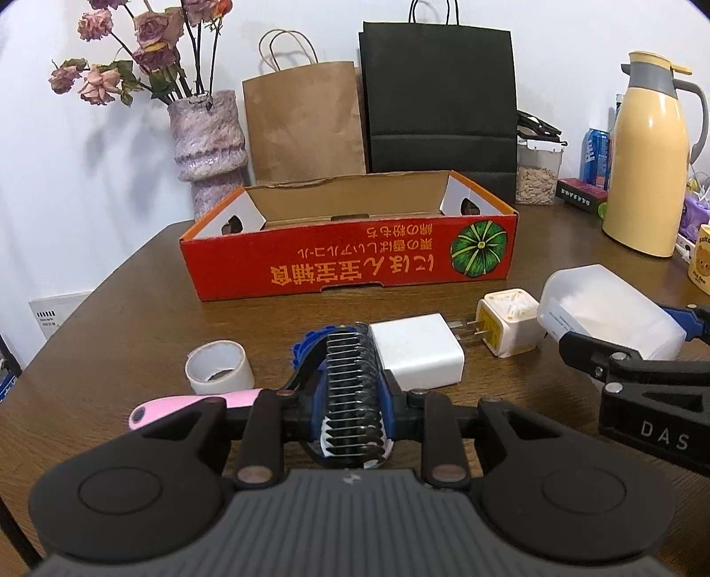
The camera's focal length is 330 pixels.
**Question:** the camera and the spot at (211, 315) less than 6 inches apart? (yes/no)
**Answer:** No

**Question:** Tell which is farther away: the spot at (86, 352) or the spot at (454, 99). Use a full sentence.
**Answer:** Of the spot at (86, 352) and the spot at (454, 99), the more distant from the viewpoint is the spot at (454, 99).

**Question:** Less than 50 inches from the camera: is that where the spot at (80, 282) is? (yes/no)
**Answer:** Yes

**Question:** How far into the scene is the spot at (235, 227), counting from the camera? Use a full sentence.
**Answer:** Looking through the camera, the spot at (235, 227) is about 15.9 inches away.

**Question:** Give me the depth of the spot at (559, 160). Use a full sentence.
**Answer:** From where the picture was taken, the spot at (559, 160) is about 19.3 inches away.

